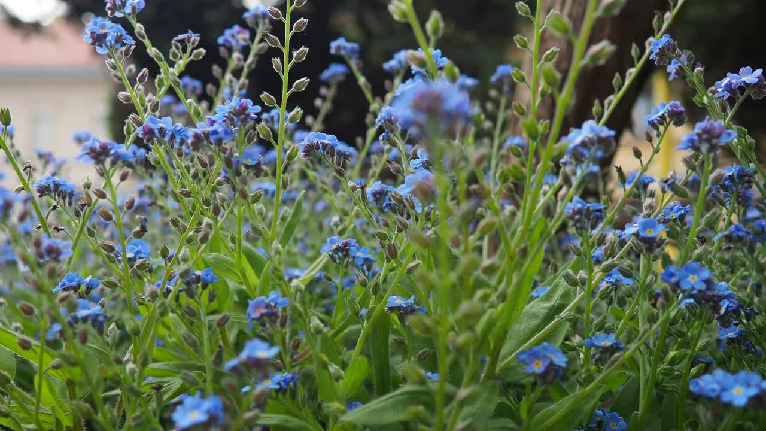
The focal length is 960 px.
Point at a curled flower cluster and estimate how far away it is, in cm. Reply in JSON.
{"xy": [432, 108], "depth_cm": 28.8}
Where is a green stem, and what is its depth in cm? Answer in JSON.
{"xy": [123, 256], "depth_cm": 38.9}
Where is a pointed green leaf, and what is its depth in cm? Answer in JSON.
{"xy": [391, 407], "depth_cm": 32.9}
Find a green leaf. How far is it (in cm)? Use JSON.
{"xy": [538, 323], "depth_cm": 39.9}
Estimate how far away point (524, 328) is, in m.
0.40
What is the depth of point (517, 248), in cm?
33.6
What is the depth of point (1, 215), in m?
0.33
